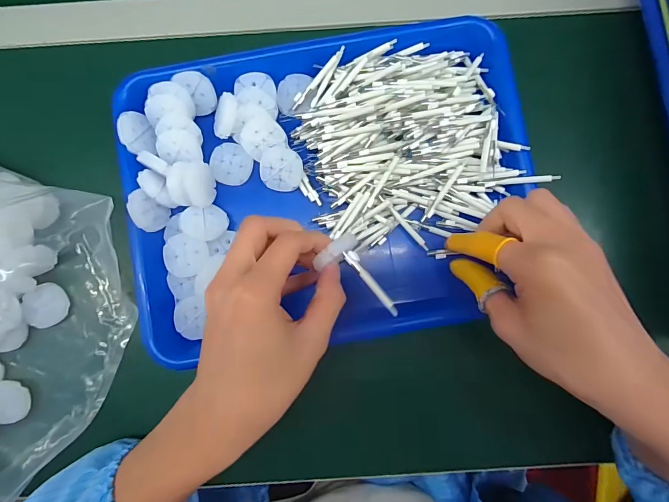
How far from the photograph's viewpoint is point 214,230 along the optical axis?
29.4 cm

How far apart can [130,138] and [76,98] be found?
12.42 inches

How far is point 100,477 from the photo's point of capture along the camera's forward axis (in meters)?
0.26

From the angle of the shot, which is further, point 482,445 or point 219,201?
point 482,445

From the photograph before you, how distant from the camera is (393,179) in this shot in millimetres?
297

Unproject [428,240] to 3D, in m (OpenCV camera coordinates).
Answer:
(0.080, -0.009, 0.307)

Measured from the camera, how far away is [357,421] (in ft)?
1.59

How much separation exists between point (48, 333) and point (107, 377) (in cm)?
6.4

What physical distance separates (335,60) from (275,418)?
0.27m

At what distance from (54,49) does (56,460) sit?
0.48 meters

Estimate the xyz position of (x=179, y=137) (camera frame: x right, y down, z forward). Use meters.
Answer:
(-0.128, -0.093, 0.297)

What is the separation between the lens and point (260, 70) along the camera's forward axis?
0.30 meters

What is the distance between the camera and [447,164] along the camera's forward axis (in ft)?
0.95

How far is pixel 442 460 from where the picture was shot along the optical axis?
45.8 cm

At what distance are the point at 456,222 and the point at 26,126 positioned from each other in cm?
51.6

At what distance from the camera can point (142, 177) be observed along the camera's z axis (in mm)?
284

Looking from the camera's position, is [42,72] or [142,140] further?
[42,72]

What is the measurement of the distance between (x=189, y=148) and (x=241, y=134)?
44mm

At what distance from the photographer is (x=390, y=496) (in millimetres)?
383

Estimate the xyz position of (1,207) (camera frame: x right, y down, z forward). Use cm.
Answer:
(-26.9, -3.5, 29.2)

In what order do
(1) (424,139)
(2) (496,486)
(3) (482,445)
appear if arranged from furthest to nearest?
(3) (482,445) > (2) (496,486) > (1) (424,139)

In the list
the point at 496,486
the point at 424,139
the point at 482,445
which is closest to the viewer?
the point at 424,139

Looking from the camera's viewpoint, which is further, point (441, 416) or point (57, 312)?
point (441, 416)
